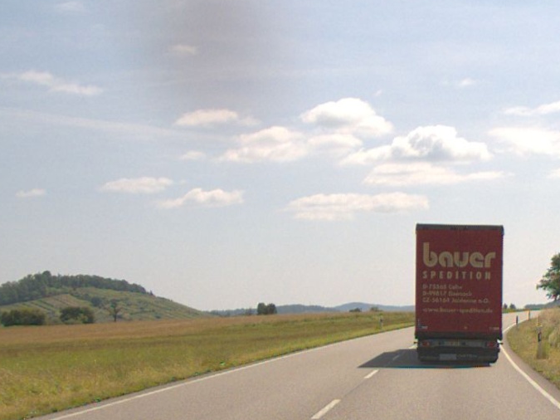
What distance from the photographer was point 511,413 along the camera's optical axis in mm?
20064

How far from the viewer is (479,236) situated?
37930 mm

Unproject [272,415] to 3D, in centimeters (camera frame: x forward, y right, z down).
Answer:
(1968, -11, 287)

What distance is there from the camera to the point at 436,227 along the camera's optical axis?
1503 inches

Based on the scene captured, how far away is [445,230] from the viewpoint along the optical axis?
3808cm

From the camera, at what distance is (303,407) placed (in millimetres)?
21498

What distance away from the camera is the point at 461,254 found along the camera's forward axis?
3797 cm

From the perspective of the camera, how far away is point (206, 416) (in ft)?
65.1

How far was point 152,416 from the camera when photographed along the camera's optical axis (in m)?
20.3

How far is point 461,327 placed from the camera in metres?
37.8
